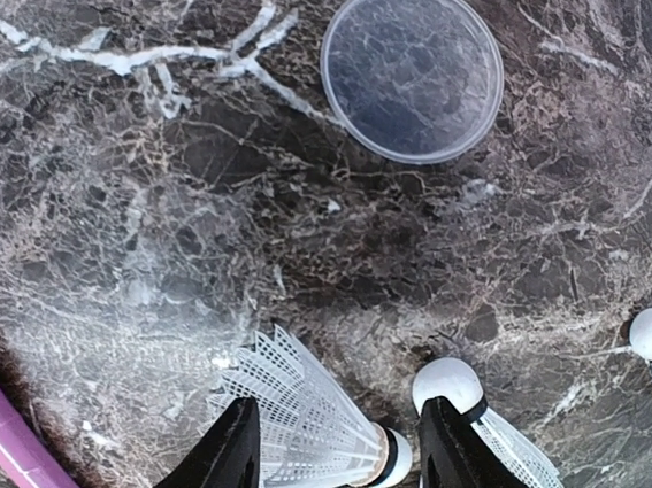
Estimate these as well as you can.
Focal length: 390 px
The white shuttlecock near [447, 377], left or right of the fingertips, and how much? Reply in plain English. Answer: 3.9 centimeters to the right or so.
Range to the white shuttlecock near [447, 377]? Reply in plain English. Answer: 13.3 centimeters.
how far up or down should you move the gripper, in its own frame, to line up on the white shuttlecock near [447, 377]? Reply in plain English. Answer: Move 2.3 centimeters down.
